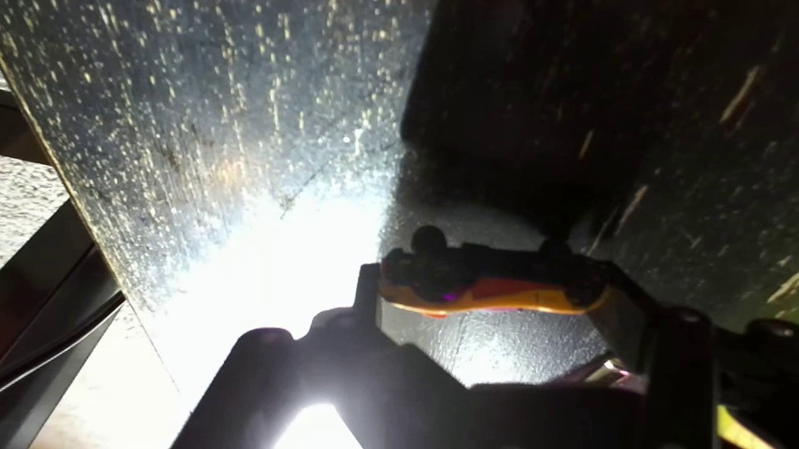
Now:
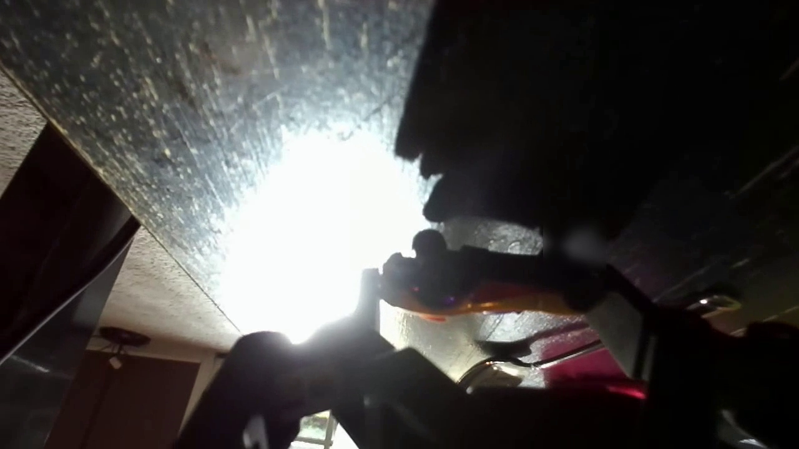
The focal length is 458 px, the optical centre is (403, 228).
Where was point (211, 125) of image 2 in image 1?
[189, 187]
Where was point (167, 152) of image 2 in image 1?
[152, 211]
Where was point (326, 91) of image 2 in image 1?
[277, 160]
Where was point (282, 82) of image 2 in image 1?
[245, 153]
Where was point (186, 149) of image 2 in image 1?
[168, 209]
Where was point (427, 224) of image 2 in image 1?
hidden
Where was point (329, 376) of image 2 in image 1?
moved
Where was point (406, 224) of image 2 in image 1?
[344, 282]
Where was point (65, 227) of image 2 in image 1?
[39, 314]
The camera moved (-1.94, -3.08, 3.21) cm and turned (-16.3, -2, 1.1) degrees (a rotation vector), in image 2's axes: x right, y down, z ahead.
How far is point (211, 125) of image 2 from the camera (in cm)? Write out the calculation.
Same point in image 1: (189, 187)
Lens distortion: small
Without the rotation = (189, 187) rotated by (16.3, 2, -1.1) degrees = (193, 55)
Shift in y = 55 - 125 = -70 px
Pixels from centre = 55 - 228 = -173 px
Depth = (focal length * move down - pixels from centre * move ahead) / shift = (458 * (-3.08) - (-173) * 3.21) / (-70) = (-1410.64 - (-555.33)) / (-70) = -855.31 / (-70) = 12.2 cm
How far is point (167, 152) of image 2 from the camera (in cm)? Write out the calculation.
Same point in image 1: (152, 211)
Lens distortion: small
Without the rotation = (152, 211) rotated by (16.3, 2, -1.1) degrees = (159, 82)
Shift in y = 82 - 152 = -70 px
Pixels from centre = 82 - 228 = -146 px
Depth = (focal length * move down - pixels from centre * move ahead) / shift = (458 * (-3.08) - (-146) * 3.21) / (-70) = (-1410.64 - (-468.66)) / (-70) = -941.98 / (-70) = 13.5 cm
